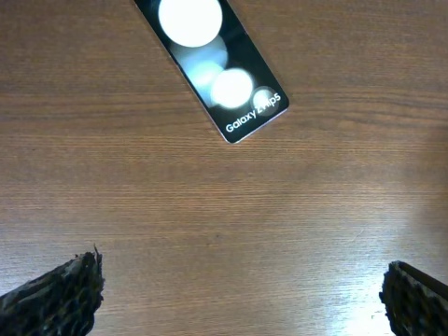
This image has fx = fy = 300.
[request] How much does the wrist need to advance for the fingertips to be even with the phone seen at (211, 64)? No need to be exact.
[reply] About 22 cm, forward only.
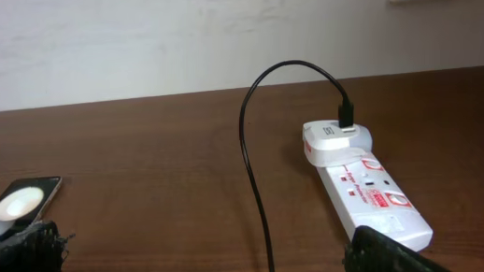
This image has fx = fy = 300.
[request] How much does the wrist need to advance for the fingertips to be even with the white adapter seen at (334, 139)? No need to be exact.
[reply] About 23 cm, forward only.
